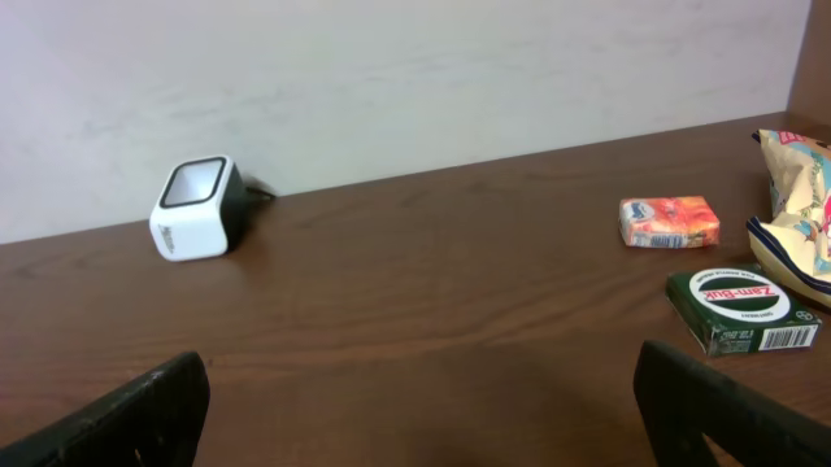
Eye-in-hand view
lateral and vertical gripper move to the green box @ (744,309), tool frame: 22.7 cm right and 9.6 cm down
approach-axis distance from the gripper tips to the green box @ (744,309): 16.8 cm
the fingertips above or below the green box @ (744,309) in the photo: below
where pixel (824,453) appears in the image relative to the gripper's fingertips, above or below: below
